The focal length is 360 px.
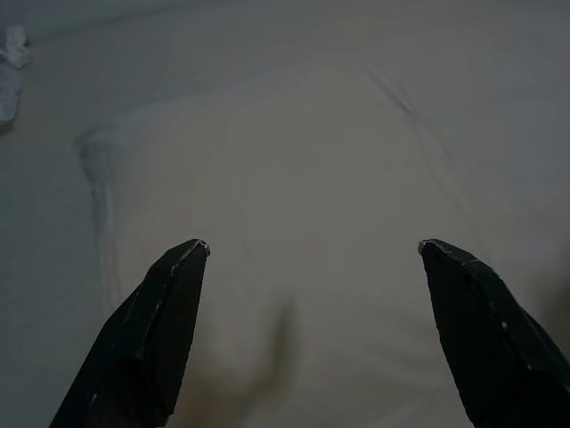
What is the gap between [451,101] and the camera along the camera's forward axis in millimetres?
316

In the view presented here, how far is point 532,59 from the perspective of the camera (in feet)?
1.122

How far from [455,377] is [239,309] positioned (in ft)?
0.544

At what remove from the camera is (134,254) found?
0.261 meters

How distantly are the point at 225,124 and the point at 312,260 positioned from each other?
0.149 metres

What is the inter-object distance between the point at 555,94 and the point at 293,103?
0.228 meters

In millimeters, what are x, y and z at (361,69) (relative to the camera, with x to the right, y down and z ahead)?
(69, -135, 342)

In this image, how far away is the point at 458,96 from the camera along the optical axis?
0.319m

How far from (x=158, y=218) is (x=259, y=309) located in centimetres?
10.6

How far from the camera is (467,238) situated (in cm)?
25.1

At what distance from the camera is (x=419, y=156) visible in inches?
11.18

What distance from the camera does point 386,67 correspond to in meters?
0.342

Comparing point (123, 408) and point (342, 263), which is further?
point (342, 263)

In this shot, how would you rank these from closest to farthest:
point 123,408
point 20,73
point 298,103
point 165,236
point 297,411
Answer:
point 123,408
point 297,411
point 165,236
point 298,103
point 20,73

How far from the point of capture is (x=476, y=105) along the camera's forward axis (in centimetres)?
31.2

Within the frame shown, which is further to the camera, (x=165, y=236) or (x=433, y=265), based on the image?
(x=165, y=236)

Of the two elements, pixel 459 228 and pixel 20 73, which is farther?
pixel 20 73

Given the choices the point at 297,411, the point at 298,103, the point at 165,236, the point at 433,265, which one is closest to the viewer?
the point at 433,265

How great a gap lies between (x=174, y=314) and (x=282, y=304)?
0.516 feet

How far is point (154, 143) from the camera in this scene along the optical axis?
1.041 ft

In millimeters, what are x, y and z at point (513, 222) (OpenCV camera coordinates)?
(160, 7, 257)

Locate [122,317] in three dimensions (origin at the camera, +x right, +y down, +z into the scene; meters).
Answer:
(-0.033, 0.021, 0.073)

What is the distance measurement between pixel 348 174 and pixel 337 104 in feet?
0.254
